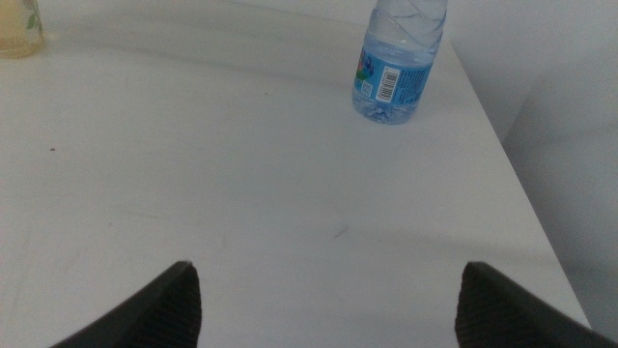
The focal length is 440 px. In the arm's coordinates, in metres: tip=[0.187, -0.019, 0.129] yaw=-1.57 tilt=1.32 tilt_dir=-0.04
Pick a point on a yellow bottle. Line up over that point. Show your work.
Yellow bottle: pixel (20, 18)
Going straight down, the gripper lands: below the image
Offset right in the image ≈ -0.261 m
Offset up in the image ≈ 0.319 m
Image right, in the arm's axes = (cos(yaw), sin(yaw)) = (cos(-1.57), sin(-1.57)) = (0.001, -1.000)
Image up, in the arm's axes = (-sin(yaw), cos(yaw)) = (1.000, 0.001)
Move = offset right × image right + offset up × image up = -0.261 × (0.001, -1.000) + 0.319 × (1.000, 0.001) = (0.319, 0.261) m
Target = tip + move = (0.187, -0.019) + (0.319, 0.261) = (0.506, 0.242) m
Distance to move = √(0.319² + 0.261²) = 0.412 m
Lined up before moving (within 0.02 m)? 0.412 ≥ 0.02, so no
